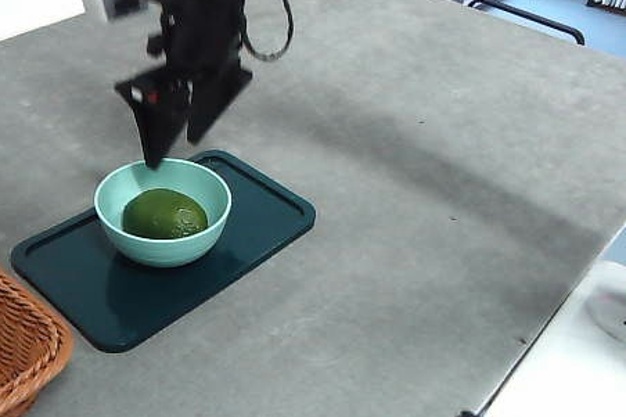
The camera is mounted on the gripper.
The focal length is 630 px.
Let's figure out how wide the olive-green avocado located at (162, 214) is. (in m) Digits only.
0.074
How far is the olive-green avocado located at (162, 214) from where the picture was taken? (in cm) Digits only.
56.0
